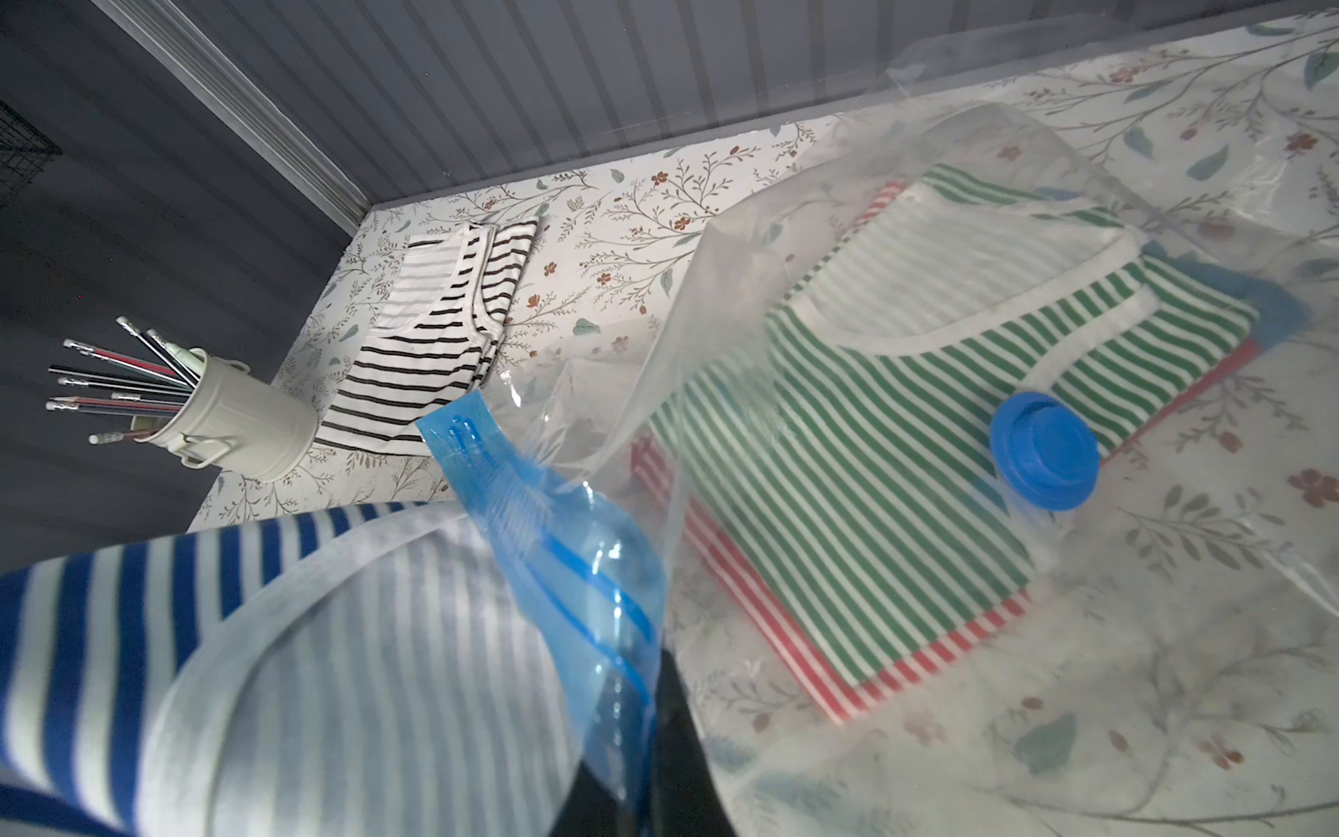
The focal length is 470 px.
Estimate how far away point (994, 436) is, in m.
0.23
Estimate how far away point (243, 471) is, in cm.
49.1
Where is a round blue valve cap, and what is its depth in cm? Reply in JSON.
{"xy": [1043, 443], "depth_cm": 21.3}
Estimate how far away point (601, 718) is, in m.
0.08
